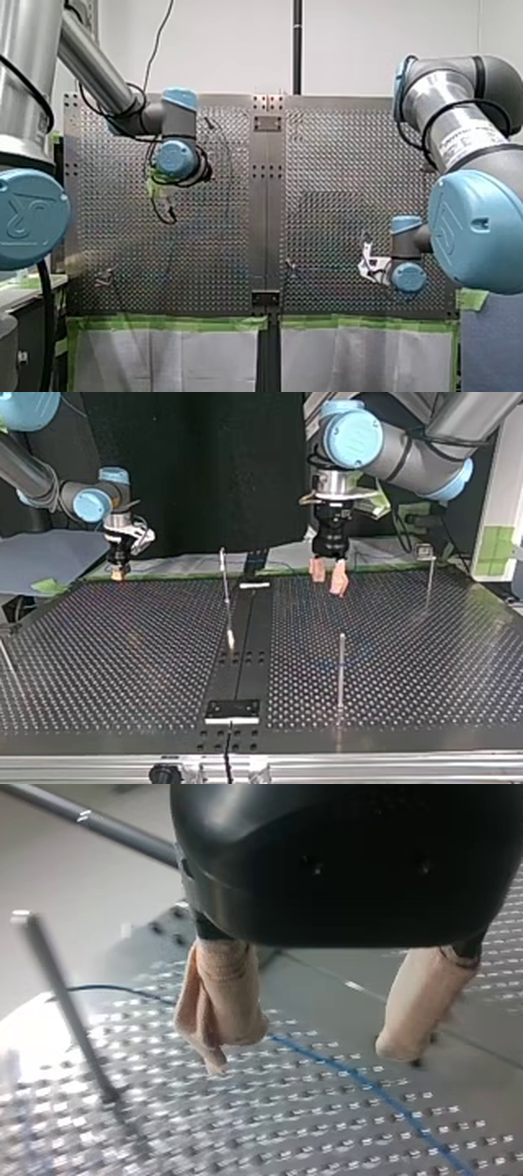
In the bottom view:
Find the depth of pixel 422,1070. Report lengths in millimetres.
~372 millimetres

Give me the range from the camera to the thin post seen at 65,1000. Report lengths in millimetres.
~289 millimetres

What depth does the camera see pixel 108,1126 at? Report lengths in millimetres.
~341 millimetres

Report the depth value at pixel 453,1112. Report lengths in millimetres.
~345 millimetres

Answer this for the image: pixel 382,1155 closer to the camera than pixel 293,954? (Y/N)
Y

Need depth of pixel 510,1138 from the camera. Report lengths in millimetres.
~330 millimetres

